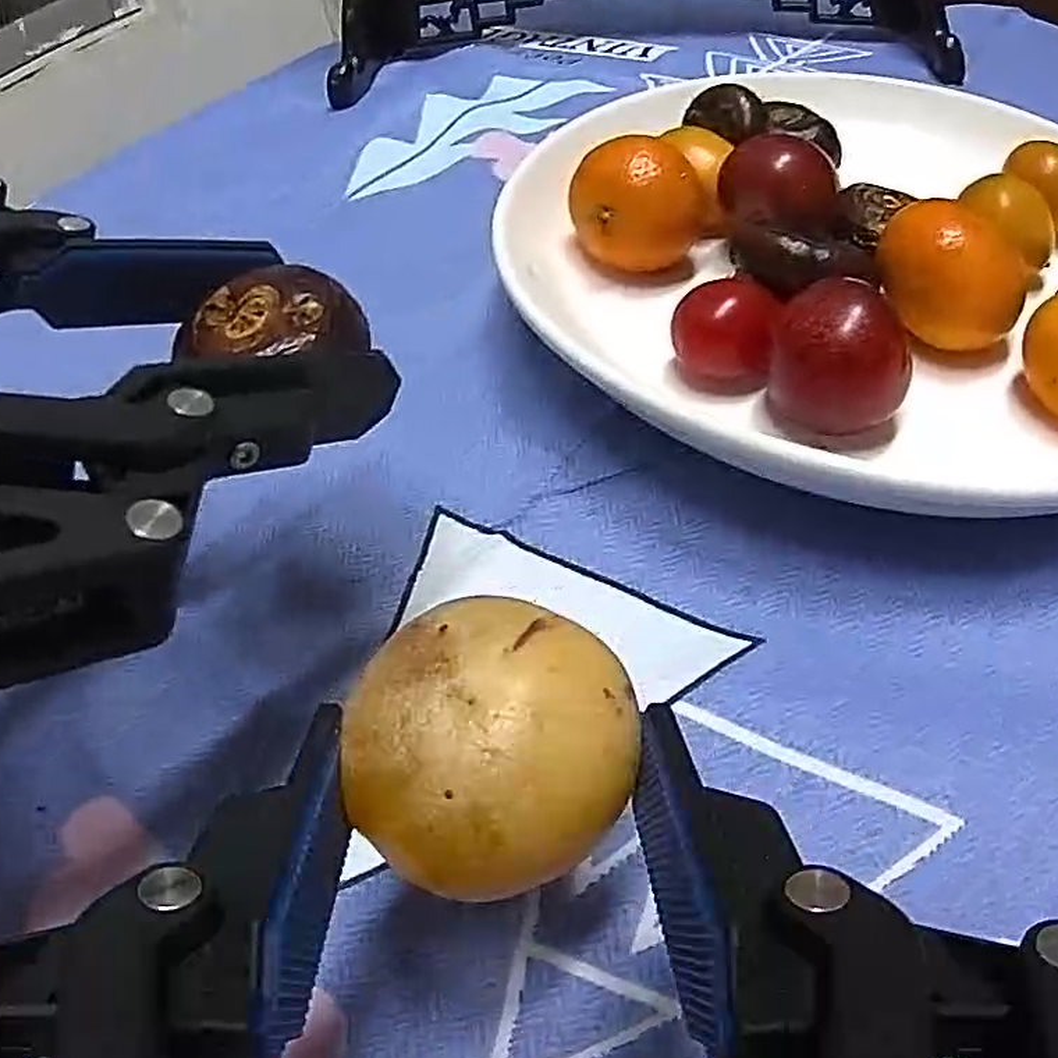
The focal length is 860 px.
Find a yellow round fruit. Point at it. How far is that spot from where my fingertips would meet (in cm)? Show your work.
Where the fingertips would meet: at (504, 747), depth ≈ 12.9 cm
Yellow round fruit: at (489, 748), depth ≈ 9.9 cm
Ahead = object depth − fingertip depth = 9.9 − 12.9 = -3.0 cm
Right of the fingertips ≈ -0.2 cm
Down from the fingertips ≈ -0.8 cm
Straight-line distance = √(ahead² + right² + down²) = √((-3.0)² + (-0.2)² + (-0.8)²) = 3.1 cm
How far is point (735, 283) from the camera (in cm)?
22.0
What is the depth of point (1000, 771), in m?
0.148
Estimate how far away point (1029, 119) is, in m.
0.280
